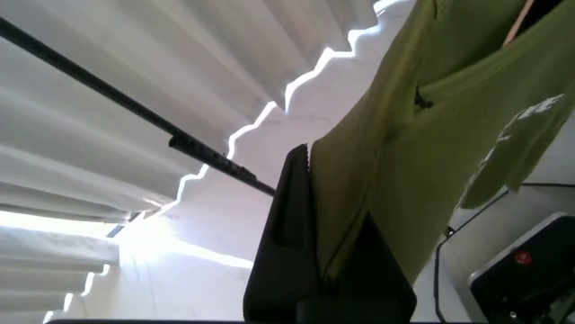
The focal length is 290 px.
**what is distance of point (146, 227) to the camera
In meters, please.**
1.67

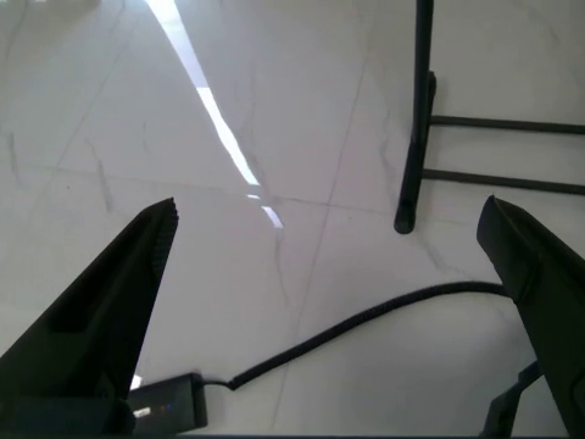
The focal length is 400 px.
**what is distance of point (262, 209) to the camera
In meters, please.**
0.91

